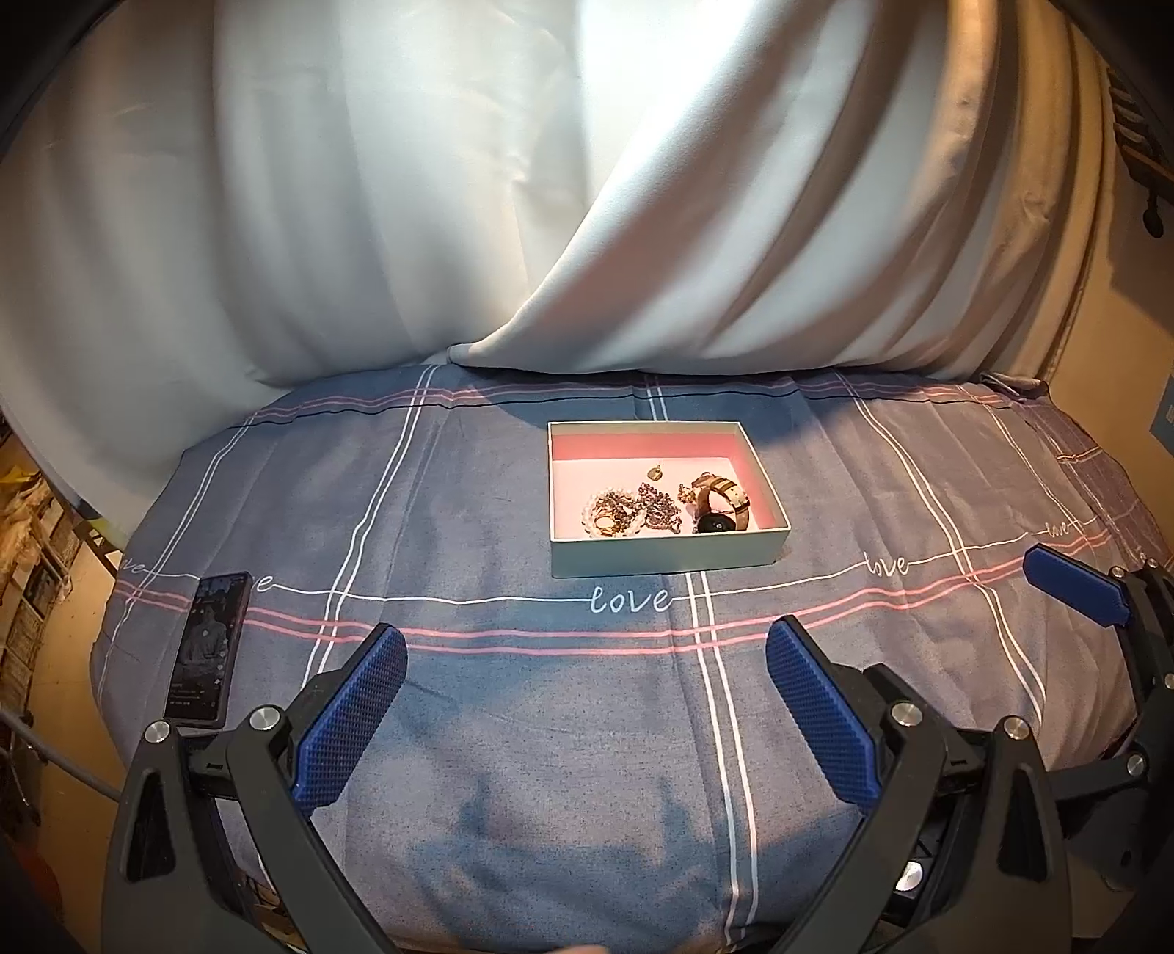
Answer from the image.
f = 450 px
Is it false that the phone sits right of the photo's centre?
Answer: Yes
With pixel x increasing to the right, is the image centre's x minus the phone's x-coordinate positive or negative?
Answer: Positive
